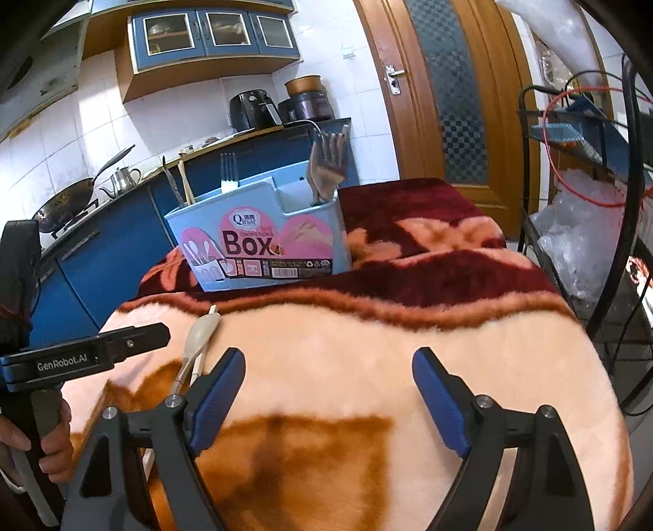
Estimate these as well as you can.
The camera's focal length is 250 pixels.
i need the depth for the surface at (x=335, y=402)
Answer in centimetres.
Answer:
13.2cm
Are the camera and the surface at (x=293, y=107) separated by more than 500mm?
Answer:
Yes
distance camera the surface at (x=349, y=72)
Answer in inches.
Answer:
43.6in
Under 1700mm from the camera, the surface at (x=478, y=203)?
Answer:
Yes
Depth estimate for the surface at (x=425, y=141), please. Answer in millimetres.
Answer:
1116mm
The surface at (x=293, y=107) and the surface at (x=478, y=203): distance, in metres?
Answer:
1.193m
